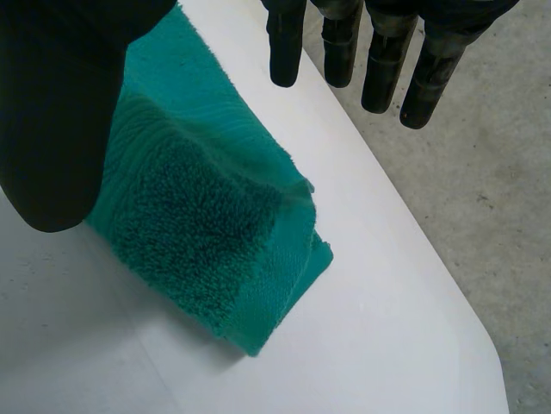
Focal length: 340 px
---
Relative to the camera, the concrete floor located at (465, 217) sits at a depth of 56.1 centimeters.
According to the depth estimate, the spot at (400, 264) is 41.3 centimeters from the camera.
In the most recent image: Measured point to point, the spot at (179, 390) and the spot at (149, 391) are 1.3 centimeters apart.
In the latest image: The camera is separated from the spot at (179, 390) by 13.5 centimeters.
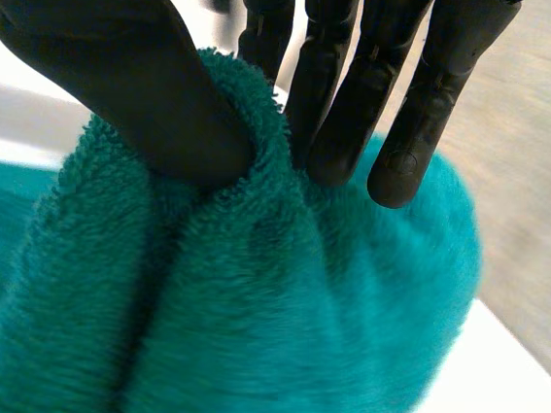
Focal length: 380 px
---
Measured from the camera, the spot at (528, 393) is 43.8 centimeters away.
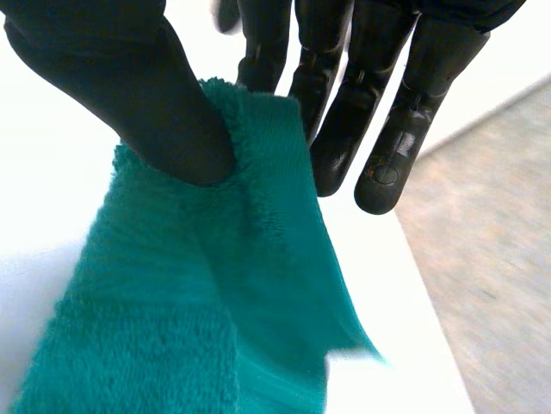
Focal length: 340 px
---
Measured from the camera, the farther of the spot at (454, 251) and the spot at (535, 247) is the spot at (454, 251).
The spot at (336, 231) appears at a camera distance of 46.8 centimeters.
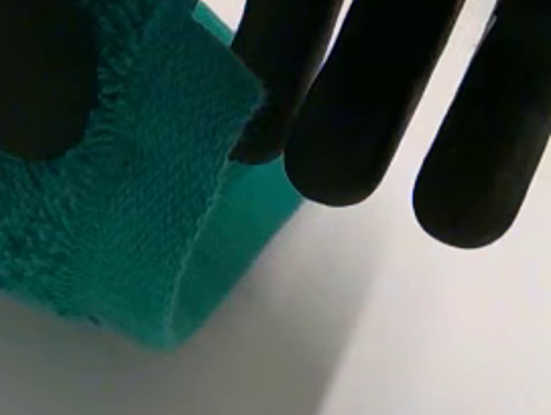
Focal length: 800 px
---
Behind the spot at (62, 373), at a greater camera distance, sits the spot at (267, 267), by 5.8 centimeters.
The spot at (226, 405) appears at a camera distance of 17.2 centimeters.
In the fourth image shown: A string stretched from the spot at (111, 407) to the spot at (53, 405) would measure 1.2 centimeters.
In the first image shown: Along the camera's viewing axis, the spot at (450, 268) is 58.9 centimeters out.
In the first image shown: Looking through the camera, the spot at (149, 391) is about 12.7 centimeters away.
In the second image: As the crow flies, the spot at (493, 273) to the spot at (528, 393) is 18.3 centimeters.
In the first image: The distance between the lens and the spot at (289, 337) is 19.8 centimeters.
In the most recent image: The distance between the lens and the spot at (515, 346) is 25.6 centimeters.
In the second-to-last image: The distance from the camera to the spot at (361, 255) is 49.4 centimeters.
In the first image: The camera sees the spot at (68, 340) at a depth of 11.7 centimeters.
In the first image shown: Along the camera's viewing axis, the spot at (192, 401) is 13.6 centimeters out.
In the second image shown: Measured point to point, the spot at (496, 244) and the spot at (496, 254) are 1.6 centimeters apart.
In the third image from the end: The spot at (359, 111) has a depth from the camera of 12.2 centimeters.
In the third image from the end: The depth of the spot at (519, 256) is 55.7 centimeters.
